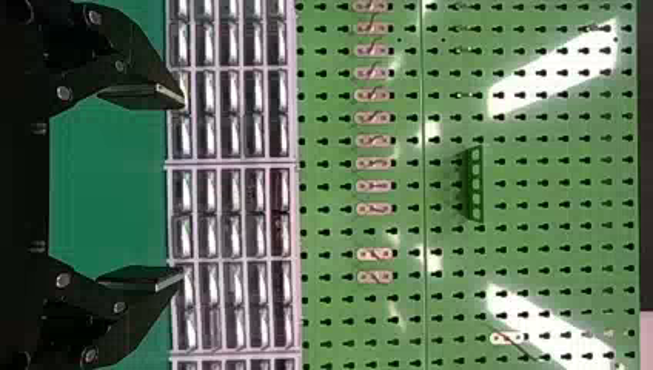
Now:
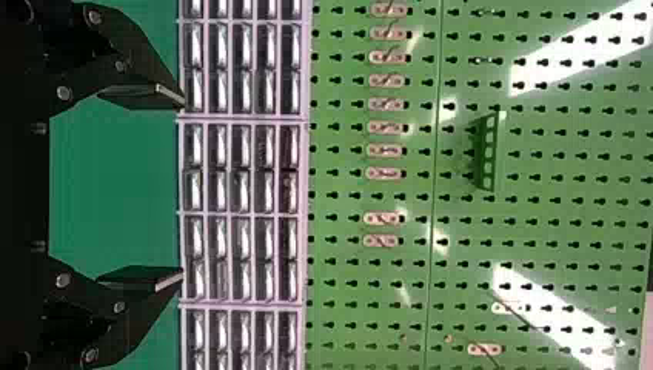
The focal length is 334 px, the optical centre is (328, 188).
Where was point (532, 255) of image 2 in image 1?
[525, 282]
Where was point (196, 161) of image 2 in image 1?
[185, 207]
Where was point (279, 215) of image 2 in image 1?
[272, 258]
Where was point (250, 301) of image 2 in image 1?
[244, 349]
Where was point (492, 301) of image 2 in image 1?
[490, 332]
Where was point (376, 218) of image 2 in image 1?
[369, 253]
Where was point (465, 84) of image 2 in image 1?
[448, 117]
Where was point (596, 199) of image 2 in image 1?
[582, 224]
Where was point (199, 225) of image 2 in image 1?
[190, 273]
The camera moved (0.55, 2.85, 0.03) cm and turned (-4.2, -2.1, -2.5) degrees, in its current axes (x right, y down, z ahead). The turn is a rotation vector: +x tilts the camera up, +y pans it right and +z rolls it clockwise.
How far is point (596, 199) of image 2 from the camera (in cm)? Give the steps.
Match in image 1: (582, 224)
Lens distortion: small
Without the rotation = (582, 224) rotated by (4.2, 2.1, 2.5) degrees = (599, 212)
Disparity in y = 212 - 199 = 13 px
Pixels from centre = 212 - 188 = 24 px
Depth = (focal length · move down - pixels from centre · move ahead) / disparity = (334 · 2.85 - 24 · 0.03) / 13 = (951.9 - 0.72) / 13 = 951.18 / 13 = 73.2 cm
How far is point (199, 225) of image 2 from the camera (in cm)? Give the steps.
Match in image 1: (190, 273)
Lens distortion: small
Without the rotation = (190, 273) rotated by (4.2, 2.1, 2.5) degrees = (203, 241)
Disparity in y = 241 - 225 = 16 px
Pixels from centre = 241 - 188 = 53 px
Depth = (focal length · move down - pixels from centre · move ahead) / disparity = (334 · 2.85 - 53 · 0.03) / 16 = (951.9 - 1.59) / 16 = 950.31 / 16 = 59.4 cm
